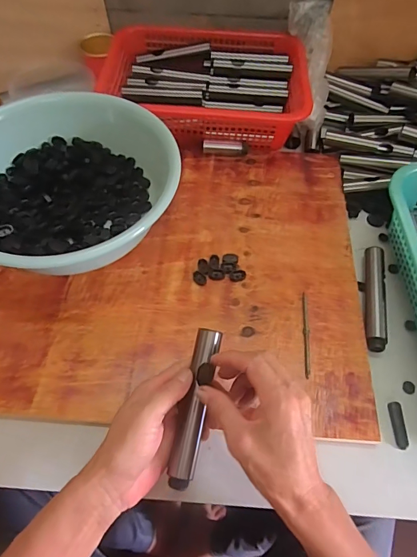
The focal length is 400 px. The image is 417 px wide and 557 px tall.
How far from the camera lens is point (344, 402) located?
45.1 centimetres

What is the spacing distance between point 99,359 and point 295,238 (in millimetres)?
314

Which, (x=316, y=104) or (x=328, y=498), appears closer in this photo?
(x=328, y=498)

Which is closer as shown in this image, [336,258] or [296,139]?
[336,258]

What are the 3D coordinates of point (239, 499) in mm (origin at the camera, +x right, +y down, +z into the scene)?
(32, 229, 411)

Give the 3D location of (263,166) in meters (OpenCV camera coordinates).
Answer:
(0.090, -0.184, 0.652)

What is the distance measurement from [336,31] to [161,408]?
696 mm

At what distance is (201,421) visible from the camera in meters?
0.384

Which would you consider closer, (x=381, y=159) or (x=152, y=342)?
(x=152, y=342)

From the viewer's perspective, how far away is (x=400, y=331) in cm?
51.8

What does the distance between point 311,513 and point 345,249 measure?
35.6 cm

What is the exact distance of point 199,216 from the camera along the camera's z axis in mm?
589

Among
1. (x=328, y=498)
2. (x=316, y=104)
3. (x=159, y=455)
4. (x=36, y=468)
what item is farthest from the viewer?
(x=316, y=104)

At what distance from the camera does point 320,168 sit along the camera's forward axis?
65.1 centimetres

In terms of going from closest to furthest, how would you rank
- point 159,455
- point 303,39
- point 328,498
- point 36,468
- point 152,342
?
point 328,498 < point 159,455 < point 36,468 < point 152,342 < point 303,39

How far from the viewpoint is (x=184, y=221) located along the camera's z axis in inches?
22.98

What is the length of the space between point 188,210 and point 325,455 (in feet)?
1.217

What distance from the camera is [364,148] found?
65.0 centimetres

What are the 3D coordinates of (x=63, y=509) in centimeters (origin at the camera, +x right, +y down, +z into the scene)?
(-11.9, 18.9, 32.5)

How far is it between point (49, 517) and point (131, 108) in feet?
1.603

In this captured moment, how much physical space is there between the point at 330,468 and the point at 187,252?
1.037 feet

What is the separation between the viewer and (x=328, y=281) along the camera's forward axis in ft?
1.762

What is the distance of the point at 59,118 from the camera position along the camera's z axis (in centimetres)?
58.7
